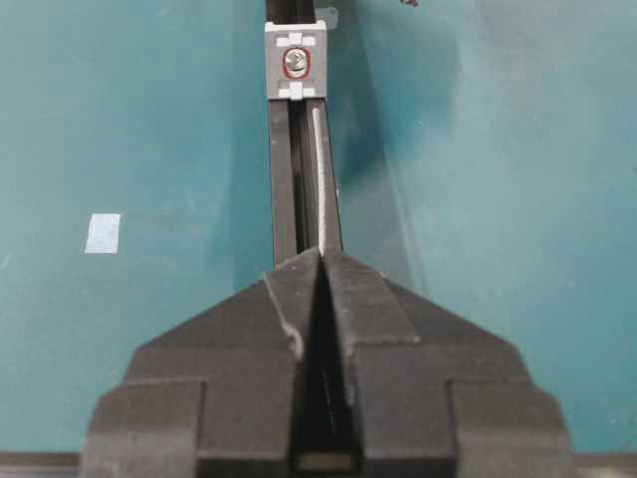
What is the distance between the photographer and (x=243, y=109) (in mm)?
266

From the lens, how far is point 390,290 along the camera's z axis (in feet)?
0.370

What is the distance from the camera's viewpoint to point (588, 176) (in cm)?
25.5

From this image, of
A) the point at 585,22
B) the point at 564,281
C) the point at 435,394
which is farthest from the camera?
the point at 585,22

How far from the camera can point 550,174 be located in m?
0.255

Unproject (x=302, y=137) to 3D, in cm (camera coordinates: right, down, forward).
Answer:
(-0.4, -3.6, 21.2)

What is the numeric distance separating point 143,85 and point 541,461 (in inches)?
9.60

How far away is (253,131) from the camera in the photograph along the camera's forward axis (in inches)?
10.19

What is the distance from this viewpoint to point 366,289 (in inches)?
4.48

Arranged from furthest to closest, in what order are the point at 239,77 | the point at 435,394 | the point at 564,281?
the point at 239,77 > the point at 564,281 > the point at 435,394

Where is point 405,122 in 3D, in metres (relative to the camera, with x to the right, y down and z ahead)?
(0.038, -0.052, 0.269)

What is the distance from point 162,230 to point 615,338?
0.157m

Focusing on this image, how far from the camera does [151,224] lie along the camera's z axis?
0.230m

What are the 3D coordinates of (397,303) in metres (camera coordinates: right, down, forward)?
(0.013, 0.009, 0.104)

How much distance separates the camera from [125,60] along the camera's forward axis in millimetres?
281

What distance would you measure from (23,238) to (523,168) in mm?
188

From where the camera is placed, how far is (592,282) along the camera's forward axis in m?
0.225

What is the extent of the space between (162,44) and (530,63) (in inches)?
6.57

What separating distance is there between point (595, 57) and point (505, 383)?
271 mm

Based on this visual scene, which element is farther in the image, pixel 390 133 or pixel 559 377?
pixel 390 133

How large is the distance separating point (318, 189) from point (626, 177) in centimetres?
13.8

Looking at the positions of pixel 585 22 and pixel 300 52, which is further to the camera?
pixel 585 22

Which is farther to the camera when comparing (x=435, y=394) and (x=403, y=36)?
(x=403, y=36)
